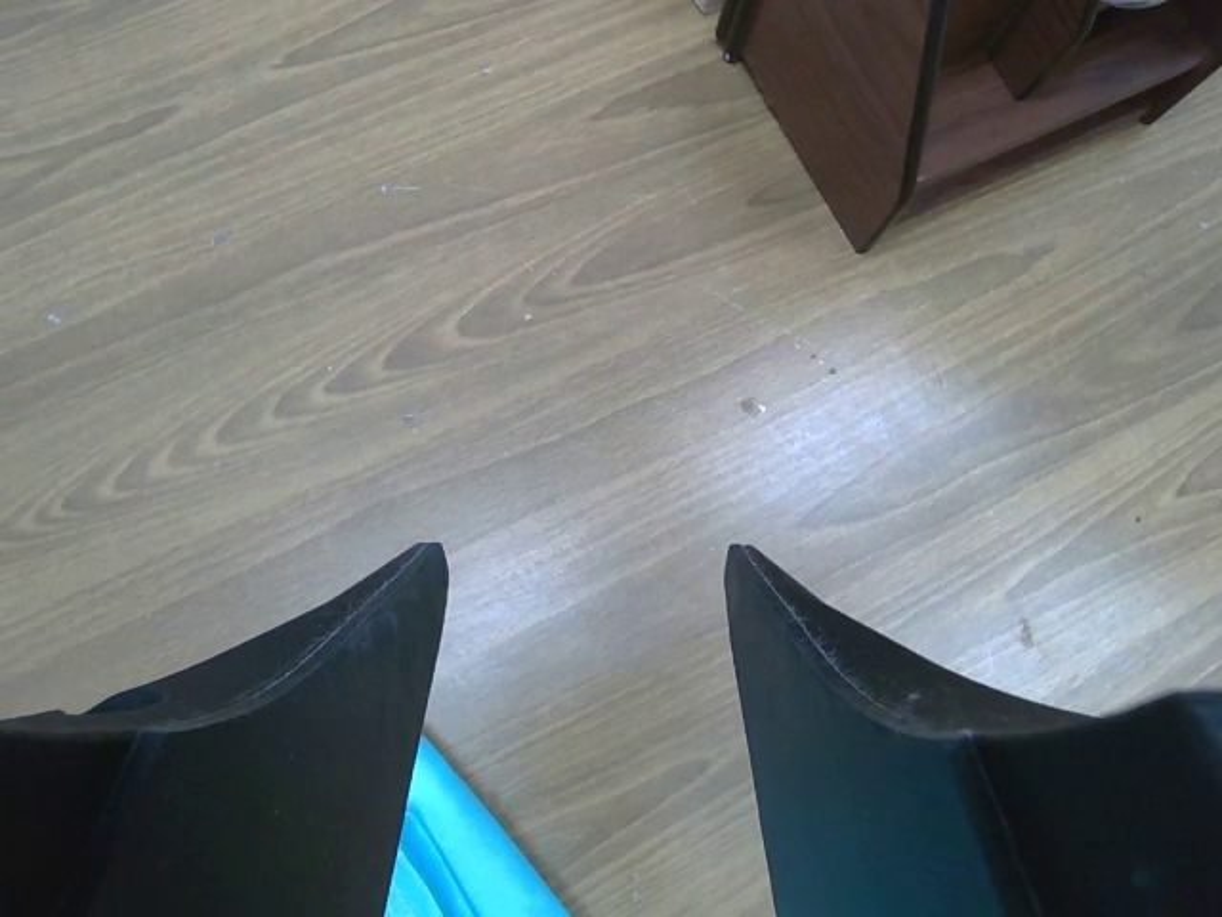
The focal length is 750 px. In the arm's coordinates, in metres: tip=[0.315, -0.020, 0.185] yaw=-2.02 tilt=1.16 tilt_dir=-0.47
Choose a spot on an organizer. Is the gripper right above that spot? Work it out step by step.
Organizer: at (898, 96)
Spot straight below the gripper: (582, 626)
Gap right in the image ~ 0.120 m
Gap up in the image ~ 0.192 m
Image right, in the arm's axes = (cos(yaw), sin(yaw)) = (cos(-2.02), sin(-2.02)) = (-0.434, -0.901)
Image up, in the arm's axes = (-sin(yaw), cos(yaw)) = (0.901, -0.434)
Move = gap right * image right + gap up * image up = 0.120 * (-0.434, -0.901) + 0.192 * (0.901, -0.434) = (0.121, -0.191) m
Target = tip + move = (0.315, -0.020) + (0.121, -0.191) = (0.436, -0.211) m
Distance to move = sqrt(0.121**2 + (-0.191)**2) = 0.226 m
Lined up (within 0.02 m)? 0.226 >= 0.02, so no
